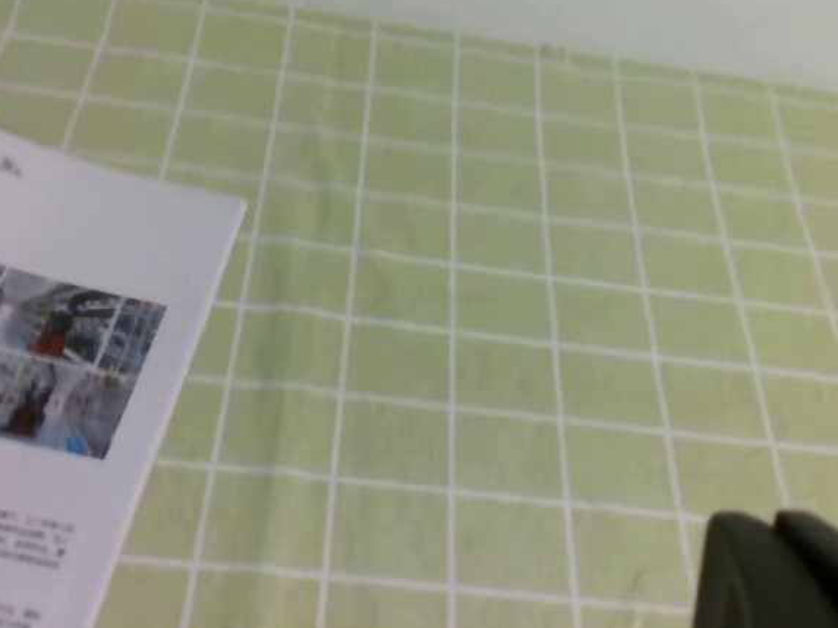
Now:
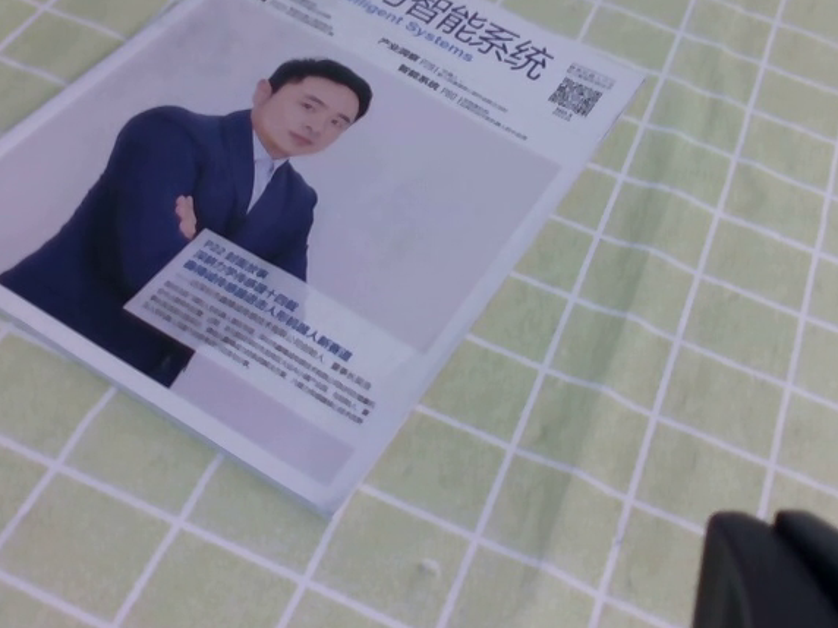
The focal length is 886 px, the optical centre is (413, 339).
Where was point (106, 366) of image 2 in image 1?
out of view
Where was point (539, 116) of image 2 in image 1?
[138, 261]
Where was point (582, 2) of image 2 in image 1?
[162, 113]
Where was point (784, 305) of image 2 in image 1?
[432, 400]
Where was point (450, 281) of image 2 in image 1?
[67, 497]
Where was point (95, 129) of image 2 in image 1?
out of view
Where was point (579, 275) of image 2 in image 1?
[215, 438]
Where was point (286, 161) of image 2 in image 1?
out of view
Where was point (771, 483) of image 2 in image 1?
[454, 609]
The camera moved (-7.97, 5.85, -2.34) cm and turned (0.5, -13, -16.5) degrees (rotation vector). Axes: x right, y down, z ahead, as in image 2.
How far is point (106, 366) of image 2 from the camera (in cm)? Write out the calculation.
Match in image 1: out of view, so can't triangulate
Depth ~ 33.5 cm
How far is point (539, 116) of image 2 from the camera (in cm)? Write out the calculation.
Match in image 1: (138, 261)
Lens distortion: small
With the camera's turn undone = (138, 261) rotated by (-0.5, 13, 16.5) degrees = (375, 228)
Shift in x = 375 - 539 = -164 px
Pixels from centre = 375 - 413 = -38 px
Depth = (focal length * move right - pixels from centre * move ahead) / shift = (886 * (-7.97) - (-38) * (-2.34)) / (-164) = (-7061.42 - 88.92) / (-164) = -7150.34 / (-164) = 43.6 cm
